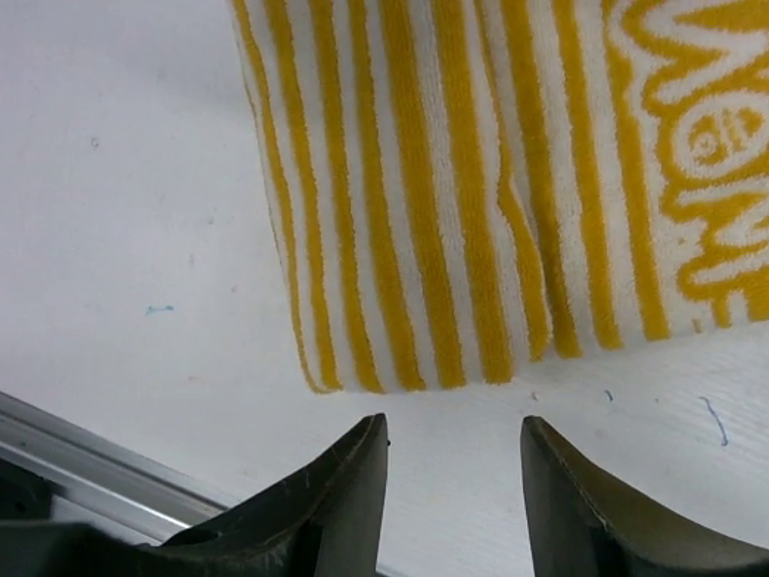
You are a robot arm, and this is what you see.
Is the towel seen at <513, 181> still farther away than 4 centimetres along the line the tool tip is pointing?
Yes
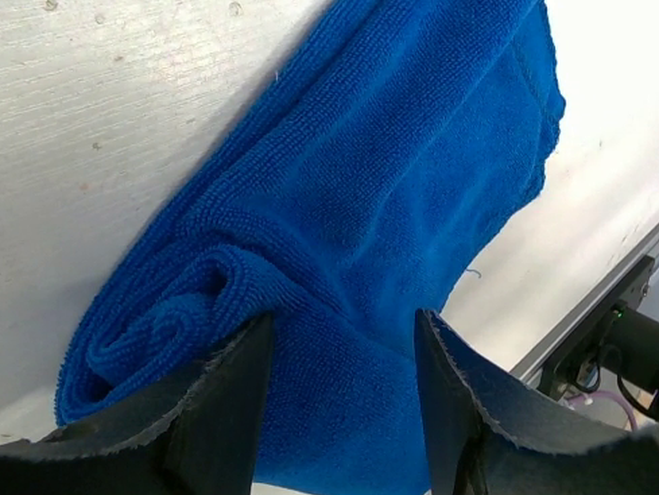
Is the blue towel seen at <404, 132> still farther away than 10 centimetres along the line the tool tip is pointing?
No
